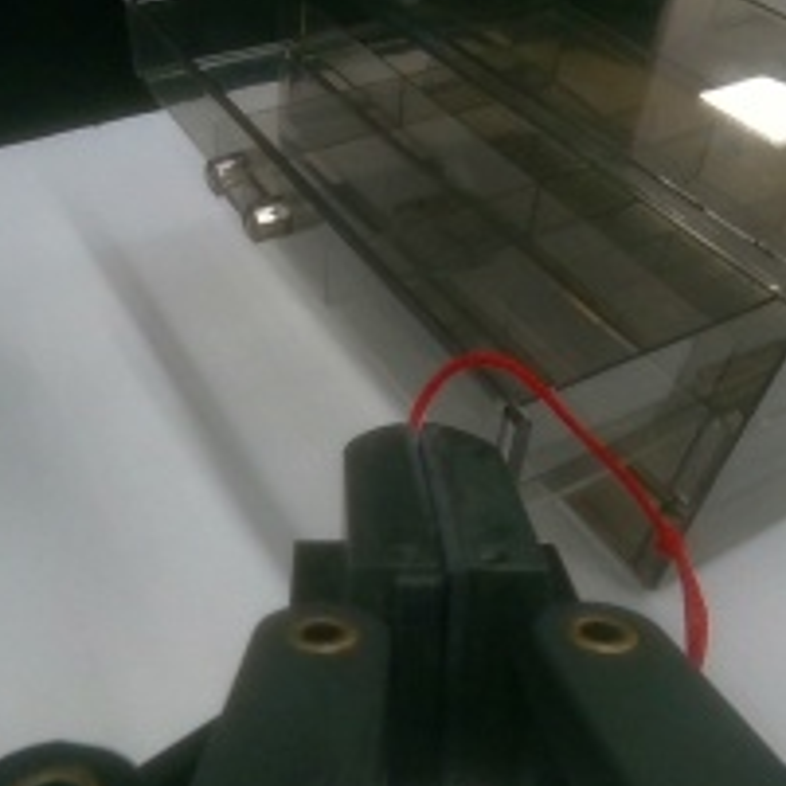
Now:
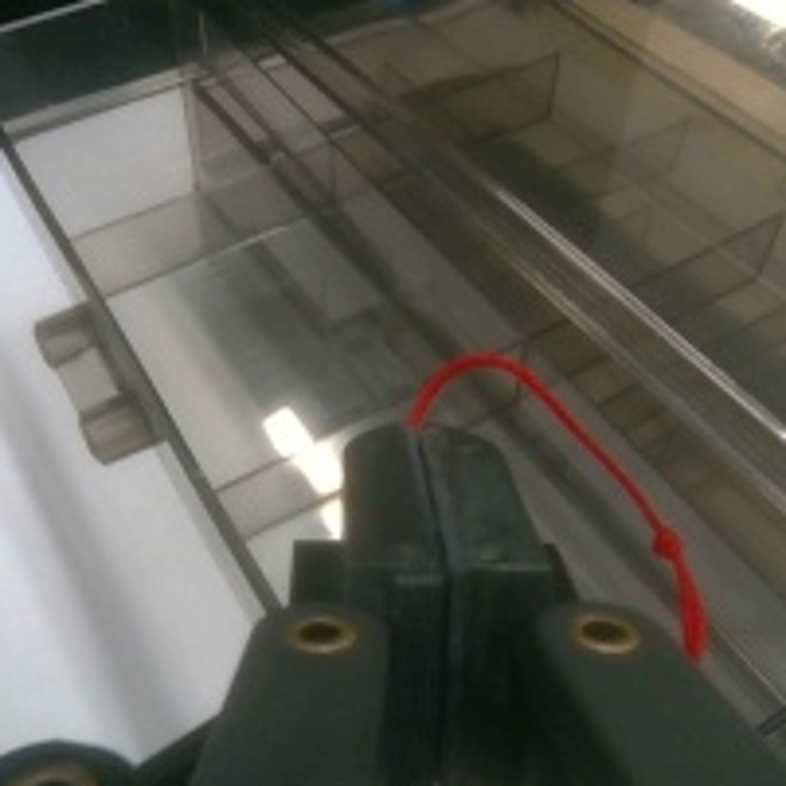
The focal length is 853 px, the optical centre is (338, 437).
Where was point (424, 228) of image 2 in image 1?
[468, 126]
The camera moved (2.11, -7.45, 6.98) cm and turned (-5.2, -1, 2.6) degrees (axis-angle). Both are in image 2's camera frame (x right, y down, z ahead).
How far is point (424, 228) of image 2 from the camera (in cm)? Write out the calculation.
Match in image 1: (468, 126)
Lens distortion: small
Corrected for the turn = (468, 126) rotated by (5.2, 1, -2.6) degrees = (472, 28)
Disparity in y = 28 - 228 = -200 px
Pixels from centre = 28 - 437 = -409 px
Depth = (focal length * move down - pixels from centre * move ahead) / disparity = (853 * (-7.45) - (-409) * 6.98) / (-200) = (-6354.85 - (-2854.82)) / (-200) = -3500.03 / (-200) = 17.5 cm
